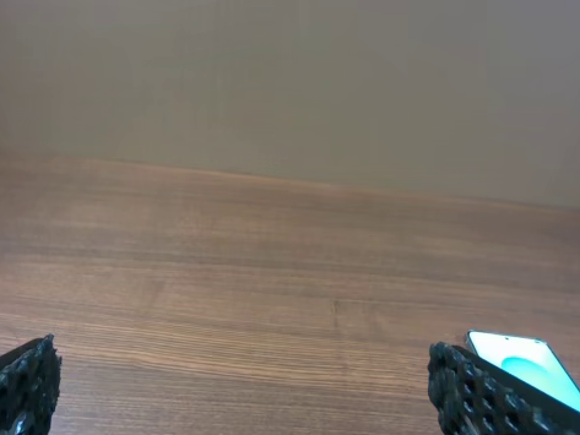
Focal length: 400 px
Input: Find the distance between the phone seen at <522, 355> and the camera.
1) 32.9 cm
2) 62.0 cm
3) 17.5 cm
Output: 1
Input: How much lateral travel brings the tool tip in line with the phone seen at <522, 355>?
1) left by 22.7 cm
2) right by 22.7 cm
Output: 2
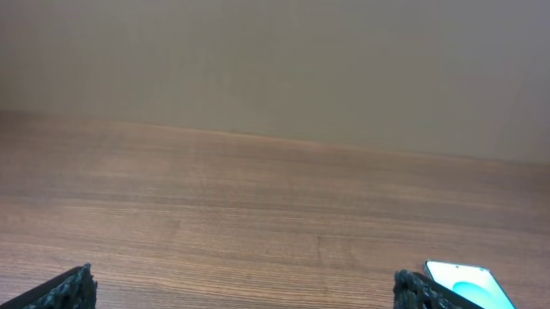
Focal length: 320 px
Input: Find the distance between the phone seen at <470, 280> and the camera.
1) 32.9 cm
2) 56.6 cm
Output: 1
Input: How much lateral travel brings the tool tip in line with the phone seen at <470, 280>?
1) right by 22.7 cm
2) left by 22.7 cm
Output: 1
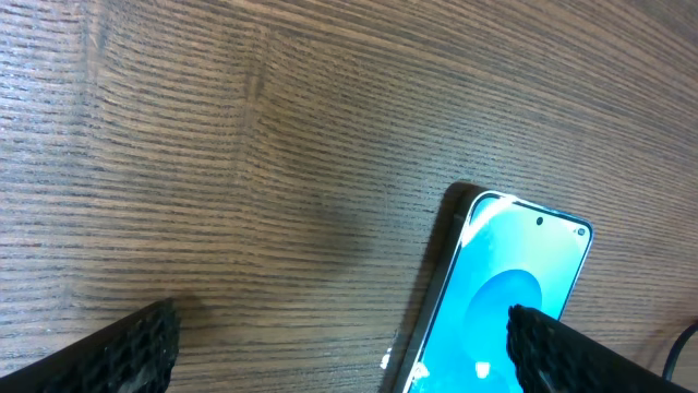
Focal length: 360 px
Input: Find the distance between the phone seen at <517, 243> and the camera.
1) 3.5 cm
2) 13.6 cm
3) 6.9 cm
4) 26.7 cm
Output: 2
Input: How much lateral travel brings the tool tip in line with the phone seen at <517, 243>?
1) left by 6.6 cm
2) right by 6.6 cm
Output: 2
